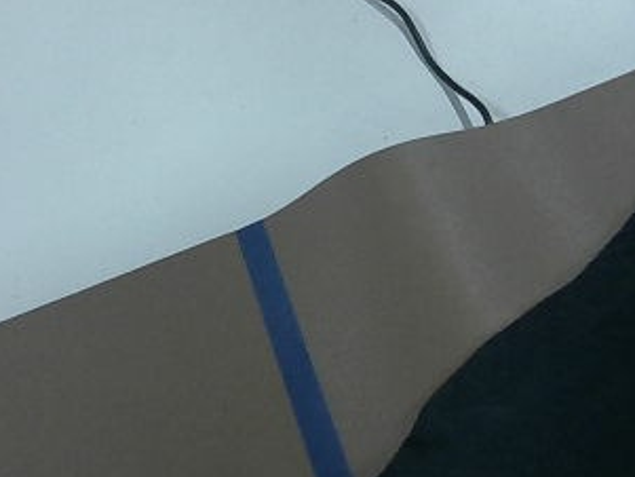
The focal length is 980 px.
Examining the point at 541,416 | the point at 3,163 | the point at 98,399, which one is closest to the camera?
the point at 541,416

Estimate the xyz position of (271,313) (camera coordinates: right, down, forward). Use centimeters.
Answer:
(-1.4, 2.3, 31.1)

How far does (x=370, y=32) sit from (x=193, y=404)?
259 mm

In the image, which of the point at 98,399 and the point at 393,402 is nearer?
the point at 393,402

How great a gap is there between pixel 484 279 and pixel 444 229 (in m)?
0.022

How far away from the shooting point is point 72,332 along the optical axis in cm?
32.5

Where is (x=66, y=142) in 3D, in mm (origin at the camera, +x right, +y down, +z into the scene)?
(-128, -49, 506)

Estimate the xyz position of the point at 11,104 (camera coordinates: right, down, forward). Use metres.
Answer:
(-0.163, -0.072, 0.529)

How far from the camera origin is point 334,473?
0.931ft

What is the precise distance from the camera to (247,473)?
28.9 cm

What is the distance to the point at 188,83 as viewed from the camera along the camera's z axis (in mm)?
510

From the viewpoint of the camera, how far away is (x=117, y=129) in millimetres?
503

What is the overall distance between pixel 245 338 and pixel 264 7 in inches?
10.47

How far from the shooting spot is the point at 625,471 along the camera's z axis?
0.812ft

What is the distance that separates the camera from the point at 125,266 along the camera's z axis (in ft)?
1.506

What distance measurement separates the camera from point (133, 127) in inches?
19.74

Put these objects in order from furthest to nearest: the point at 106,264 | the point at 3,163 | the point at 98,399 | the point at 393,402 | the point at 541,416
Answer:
the point at 3,163 > the point at 106,264 > the point at 98,399 > the point at 393,402 > the point at 541,416

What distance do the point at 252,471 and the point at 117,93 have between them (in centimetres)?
28.2

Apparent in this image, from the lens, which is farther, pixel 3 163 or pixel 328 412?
pixel 3 163

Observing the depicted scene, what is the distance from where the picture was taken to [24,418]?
314mm

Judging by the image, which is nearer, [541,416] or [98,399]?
[541,416]

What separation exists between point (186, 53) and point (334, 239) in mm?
237

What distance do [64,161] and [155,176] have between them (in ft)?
0.171
